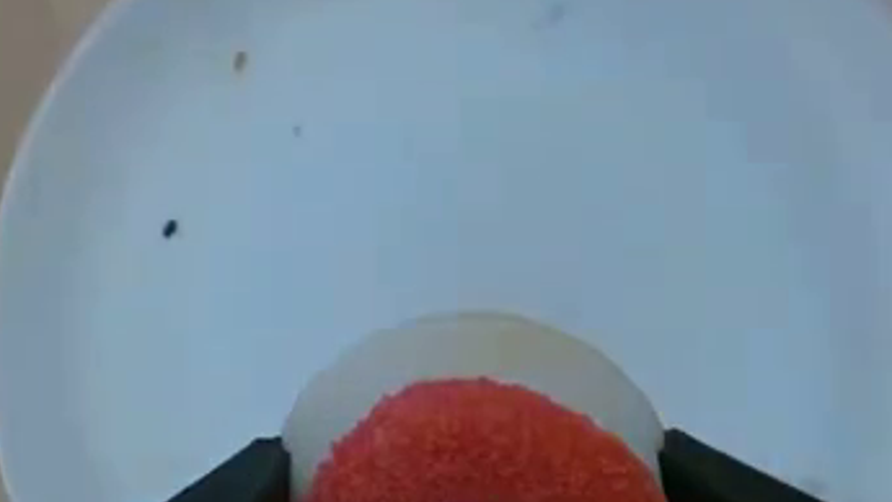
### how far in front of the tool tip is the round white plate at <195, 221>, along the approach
Looking down the gripper's axis, the fingertips are behind the round white plate at <195, 221> by 3.1 in.

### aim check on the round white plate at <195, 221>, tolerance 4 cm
no

